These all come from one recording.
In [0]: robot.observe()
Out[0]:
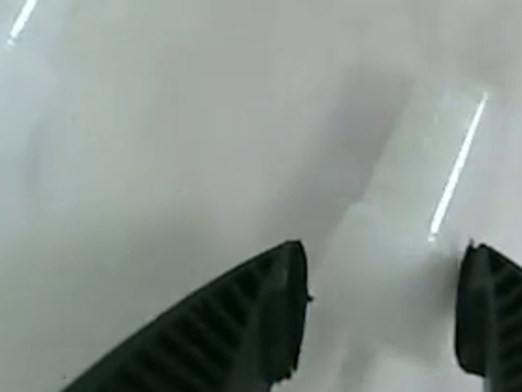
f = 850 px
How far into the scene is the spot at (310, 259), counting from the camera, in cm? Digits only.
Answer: 16.2
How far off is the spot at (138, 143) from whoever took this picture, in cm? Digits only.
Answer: 16.6
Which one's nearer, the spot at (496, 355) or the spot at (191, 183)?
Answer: spot at (496, 355)
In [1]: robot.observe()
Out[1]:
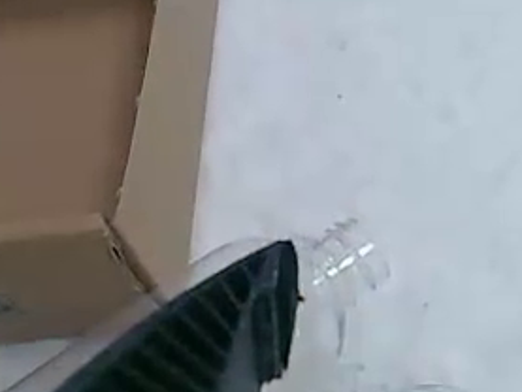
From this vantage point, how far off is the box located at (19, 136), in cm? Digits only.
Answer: 29.3
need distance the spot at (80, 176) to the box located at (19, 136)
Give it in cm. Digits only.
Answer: 3.1
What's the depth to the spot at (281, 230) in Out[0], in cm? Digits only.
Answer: 16.3
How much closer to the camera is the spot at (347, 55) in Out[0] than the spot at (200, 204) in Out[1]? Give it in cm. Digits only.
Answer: 10.1
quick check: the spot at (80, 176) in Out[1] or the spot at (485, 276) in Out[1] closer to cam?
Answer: spot at (485, 276) in Out[1]
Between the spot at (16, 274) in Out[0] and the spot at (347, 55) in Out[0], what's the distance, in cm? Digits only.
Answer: 7.6
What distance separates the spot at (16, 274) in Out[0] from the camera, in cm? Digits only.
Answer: 17.1
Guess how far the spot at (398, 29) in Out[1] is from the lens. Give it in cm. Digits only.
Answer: 27.8
